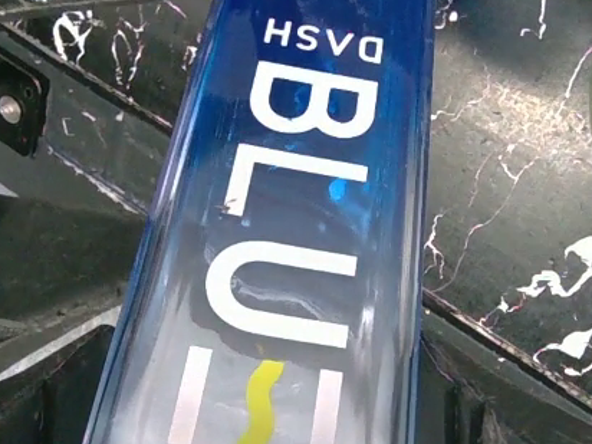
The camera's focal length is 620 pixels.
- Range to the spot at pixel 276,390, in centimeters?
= 11.5
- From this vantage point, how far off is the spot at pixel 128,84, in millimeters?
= 421
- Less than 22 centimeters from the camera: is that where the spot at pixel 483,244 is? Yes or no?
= No.
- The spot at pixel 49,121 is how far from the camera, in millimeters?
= 469
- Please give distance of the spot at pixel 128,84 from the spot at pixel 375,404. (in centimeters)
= 35.4
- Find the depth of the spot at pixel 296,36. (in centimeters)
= 16.3
